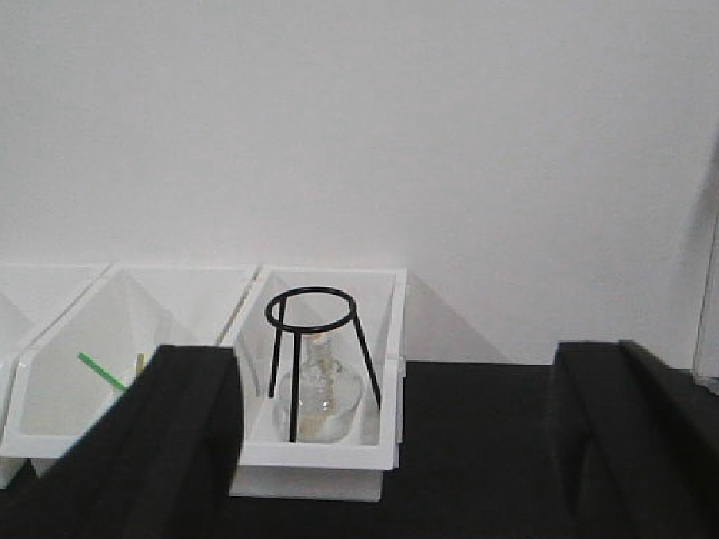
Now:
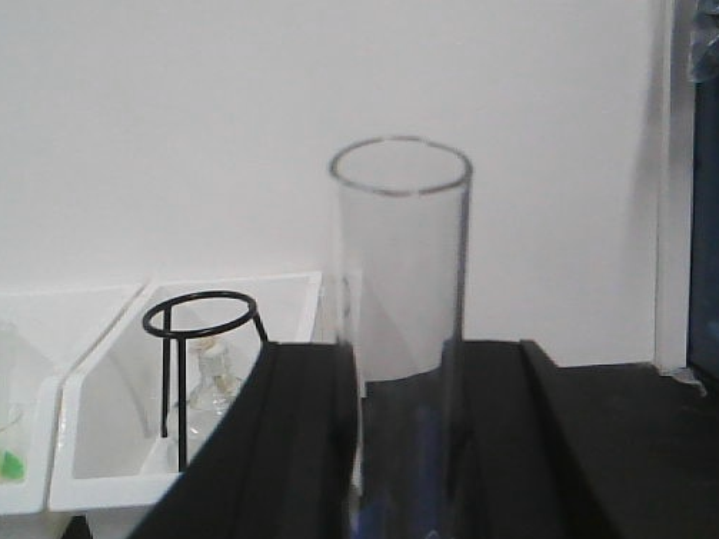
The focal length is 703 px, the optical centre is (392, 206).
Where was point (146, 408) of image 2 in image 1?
[258, 372]
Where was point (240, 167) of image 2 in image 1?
[345, 176]
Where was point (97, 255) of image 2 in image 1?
[220, 238]
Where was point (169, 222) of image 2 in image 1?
[281, 216]
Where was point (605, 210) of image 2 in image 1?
[664, 237]
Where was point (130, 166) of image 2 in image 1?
[252, 168]
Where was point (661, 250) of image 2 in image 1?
[711, 276]
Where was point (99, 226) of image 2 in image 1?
[223, 215]
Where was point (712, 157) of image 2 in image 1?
out of view
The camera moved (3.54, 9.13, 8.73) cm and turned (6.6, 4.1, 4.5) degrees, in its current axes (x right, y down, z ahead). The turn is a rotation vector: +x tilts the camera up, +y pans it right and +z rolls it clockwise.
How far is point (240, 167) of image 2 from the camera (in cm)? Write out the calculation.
Match in image 1: (345, 176)
Lens distortion: small
With the camera's turn undone = (345, 176) rotated by (-6.6, -4.1, -4.5) degrees = (295, 263)
Disparity in y = 263 − 167 = 96 px
Pixels from centre = 263 − 206 = 57 px
Depth = (focal length × move down − pixels from centre × move ahead) / disparity = (703 × 9.13 − 57 × 8.73) / 96 = (6418.39 − 497.61) / 96 = 5920.78 / 96 = 61.7 cm
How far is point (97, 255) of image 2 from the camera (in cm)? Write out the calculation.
Match in image 1: (220, 238)
Lens distortion: small
With the camera's turn undone = (220, 238) rotated by (-6.6, -4.1, -4.5) degrees = (169, 337)
Disparity in y = 337 − 255 = 82 px
Pixels from centre = 337 − 206 = 131 px
Depth = (focal length × move down − pixels from centre × move ahead) / disparity = (703 × 9.13 − 131 × 8.73) / 82 = (6418.39 − 1143.63) / 82 = 5274.76 / 82 = 64.3 cm
